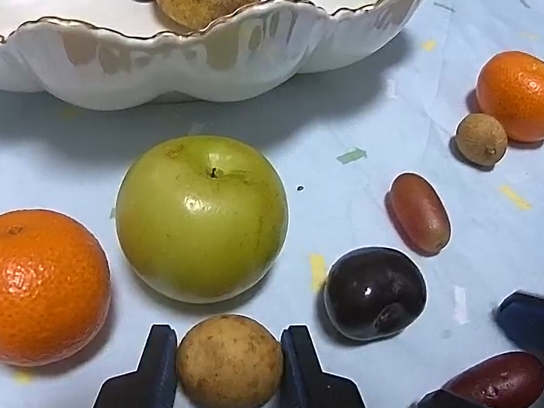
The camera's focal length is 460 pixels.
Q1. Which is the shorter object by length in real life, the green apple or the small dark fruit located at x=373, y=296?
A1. The small dark fruit

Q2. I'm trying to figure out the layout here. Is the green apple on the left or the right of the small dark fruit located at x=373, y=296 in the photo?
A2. Left

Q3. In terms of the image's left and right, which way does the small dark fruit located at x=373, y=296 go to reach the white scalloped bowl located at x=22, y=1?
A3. Left

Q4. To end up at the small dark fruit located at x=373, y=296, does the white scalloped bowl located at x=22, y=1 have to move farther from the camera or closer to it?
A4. Closer

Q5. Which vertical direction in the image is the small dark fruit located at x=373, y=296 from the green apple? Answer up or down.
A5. Down

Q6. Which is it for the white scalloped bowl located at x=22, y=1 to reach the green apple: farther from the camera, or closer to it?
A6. Closer

